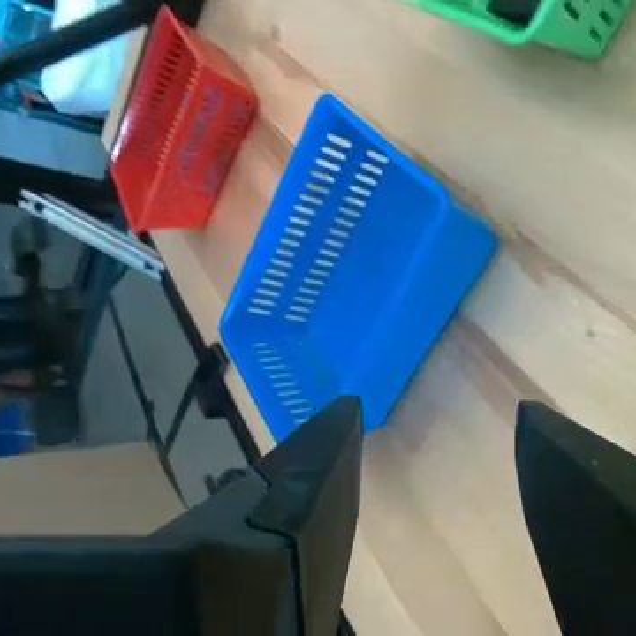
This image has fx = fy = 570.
**Question:** Could you work out the full three-part move from my fingertips to the red basket at (x=193, y=103)?
**Answer:** 150 mm left, 59 mm up, 337 mm forward

**Question:** Could you work out the full three-part move from my fingertips to the green basket at (x=573, y=25)?
**Answer:** 57 mm right, 84 mm up, 136 mm forward

**Question:** Please report the distance between the fingertips and the blue basket at (x=373, y=249).
**Answer:** Around 225 mm

